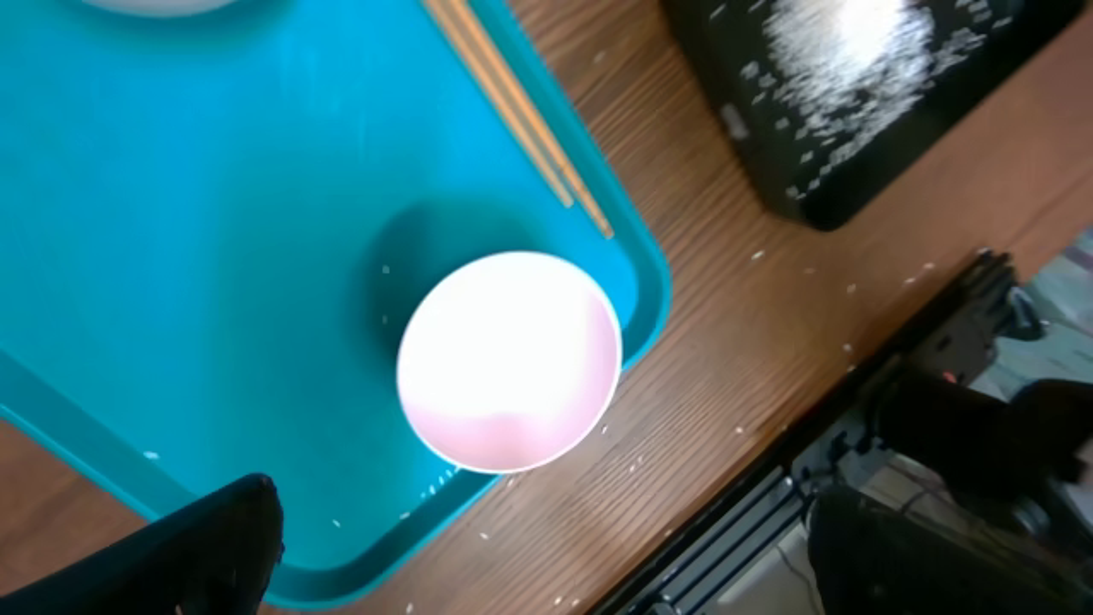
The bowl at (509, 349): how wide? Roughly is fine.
12 cm.

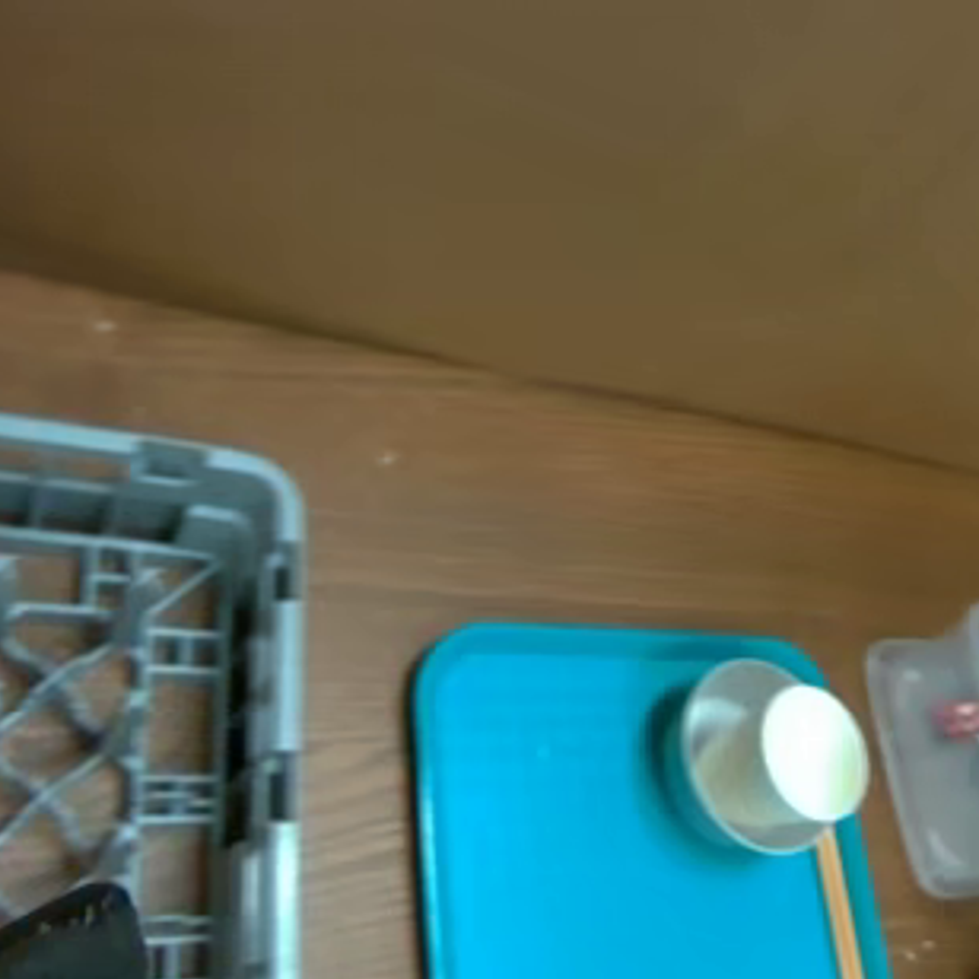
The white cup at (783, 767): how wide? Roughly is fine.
7 cm.

